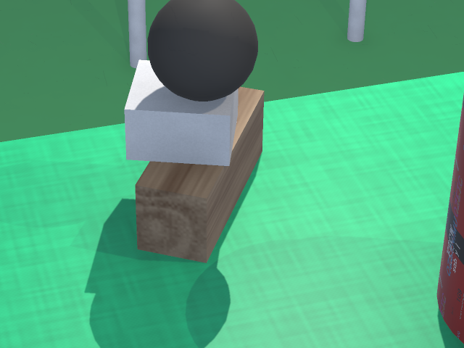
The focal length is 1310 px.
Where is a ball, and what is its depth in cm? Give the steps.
Location: (202, 48)
Endpoints: (148, 50), (257, 50)
Apparent size = 257 - 148 = 109 px
True size: about 4.2 cm
Depth = focal length * true size / apparent size = 1310 * 4.2 / 109 = 50.5 cm
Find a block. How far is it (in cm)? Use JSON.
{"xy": [177, 124], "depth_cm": 50.9}
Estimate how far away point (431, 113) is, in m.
0.612
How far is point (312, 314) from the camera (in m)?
0.494
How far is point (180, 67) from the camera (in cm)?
48.8
